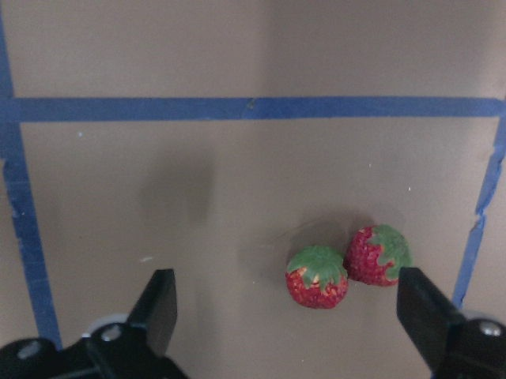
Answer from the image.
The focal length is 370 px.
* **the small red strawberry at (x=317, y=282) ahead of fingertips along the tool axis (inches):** 0.6
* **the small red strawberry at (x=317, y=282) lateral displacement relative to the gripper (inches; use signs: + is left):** -0.6
